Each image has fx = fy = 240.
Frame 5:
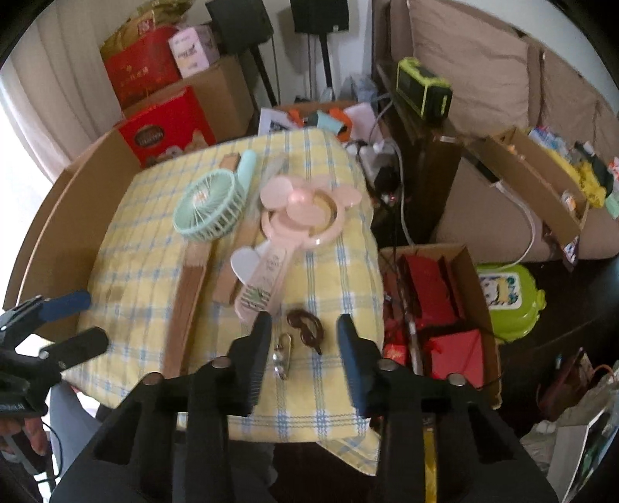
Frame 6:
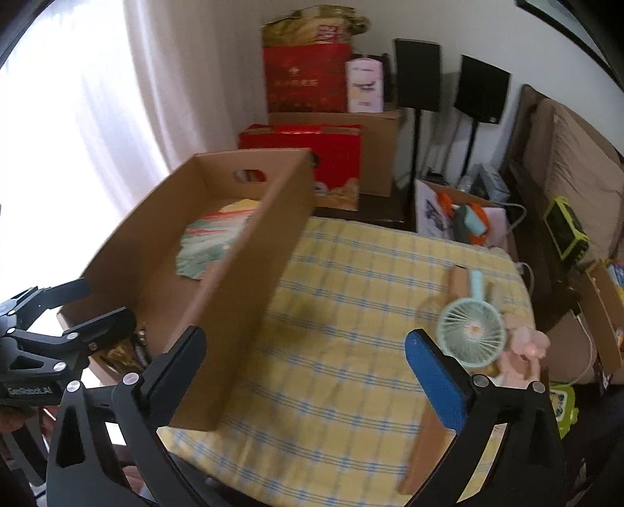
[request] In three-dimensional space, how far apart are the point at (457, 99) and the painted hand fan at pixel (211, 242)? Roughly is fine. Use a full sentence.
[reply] From the point at (457, 99) to the painted hand fan at pixel (211, 242) it is 90 cm.
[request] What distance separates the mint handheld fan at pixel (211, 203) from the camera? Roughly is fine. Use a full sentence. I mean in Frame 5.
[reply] The camera sees the mint handheld fan at pixel (211, 203) at a depth of 22 cm.
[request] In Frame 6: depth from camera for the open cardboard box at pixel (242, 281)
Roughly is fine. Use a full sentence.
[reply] Looking through the camera, the open cardboard box at pixel (242, 281) is about 23 cm away.
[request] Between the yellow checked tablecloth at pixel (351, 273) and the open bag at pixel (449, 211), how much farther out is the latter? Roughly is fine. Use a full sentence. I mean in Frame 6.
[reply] Relative to the camera, the open bag at pixel (449, 211) is deeper than the yellow checked tablecloth at pixel (351, 273) by 30 cm.
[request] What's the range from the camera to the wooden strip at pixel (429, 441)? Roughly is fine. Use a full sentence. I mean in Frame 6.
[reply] The z-distance from the camera to the wooden strip at pixel (429, 441) is 16 cm.
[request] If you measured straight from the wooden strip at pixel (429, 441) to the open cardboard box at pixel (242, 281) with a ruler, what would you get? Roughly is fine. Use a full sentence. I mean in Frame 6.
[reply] Taking depth into account, the wooden strip at pixel (429, 441) and the open cardboard box at pixel (242, 281) are 25 cm apart.
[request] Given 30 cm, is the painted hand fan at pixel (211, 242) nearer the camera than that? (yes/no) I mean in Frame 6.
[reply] no
